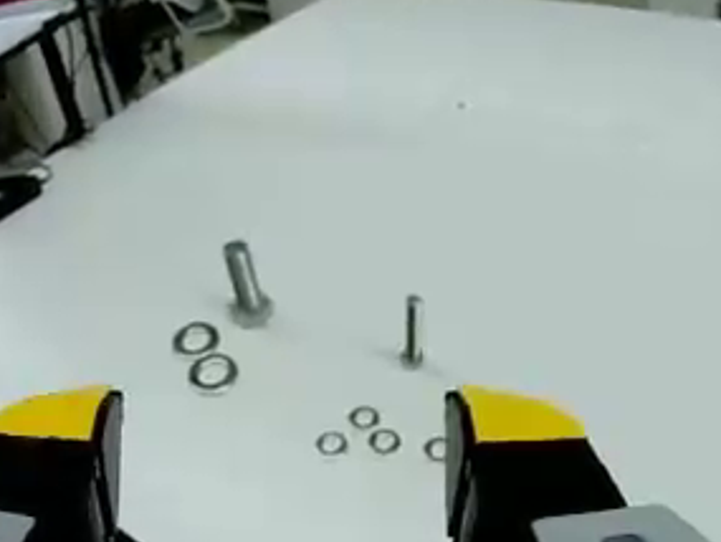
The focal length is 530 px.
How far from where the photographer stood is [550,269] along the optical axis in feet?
1.37

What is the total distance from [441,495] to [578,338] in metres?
0.15

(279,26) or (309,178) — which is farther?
(279,26)

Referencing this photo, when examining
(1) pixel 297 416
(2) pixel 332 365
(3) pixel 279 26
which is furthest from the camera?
(3) pixel 279 26

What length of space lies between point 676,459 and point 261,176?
18.74 inches

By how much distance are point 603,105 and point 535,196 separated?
0.800 feet

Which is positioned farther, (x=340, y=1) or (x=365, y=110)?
(x=340, y=1)

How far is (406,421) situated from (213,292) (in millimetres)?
194

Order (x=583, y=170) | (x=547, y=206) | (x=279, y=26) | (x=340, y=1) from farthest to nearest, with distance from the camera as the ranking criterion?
(x=340, y=1) → (x=279, y=26) → (x=583, y=170) → (x=547, y=206)

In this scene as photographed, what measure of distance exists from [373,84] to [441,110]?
132mm

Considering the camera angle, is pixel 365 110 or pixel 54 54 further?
pixel 54 54

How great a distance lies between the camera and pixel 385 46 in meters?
0.86

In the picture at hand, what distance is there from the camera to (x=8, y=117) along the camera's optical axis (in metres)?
2.08

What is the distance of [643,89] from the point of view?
2.149 ft

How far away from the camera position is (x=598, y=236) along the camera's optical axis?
0.44 m

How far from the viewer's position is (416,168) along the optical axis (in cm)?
55.0

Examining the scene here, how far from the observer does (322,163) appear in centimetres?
57.2

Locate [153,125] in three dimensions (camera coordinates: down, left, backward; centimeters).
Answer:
(-20.0, 29.0, -69.2)

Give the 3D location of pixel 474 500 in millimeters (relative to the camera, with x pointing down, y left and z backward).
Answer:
(38, -20, -82)

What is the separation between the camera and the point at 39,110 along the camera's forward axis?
6.882ft

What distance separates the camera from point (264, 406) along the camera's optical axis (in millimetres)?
341

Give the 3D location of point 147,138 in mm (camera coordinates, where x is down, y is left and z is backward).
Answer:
(-173, 282, -659)

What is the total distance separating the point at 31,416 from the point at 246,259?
28.5cm
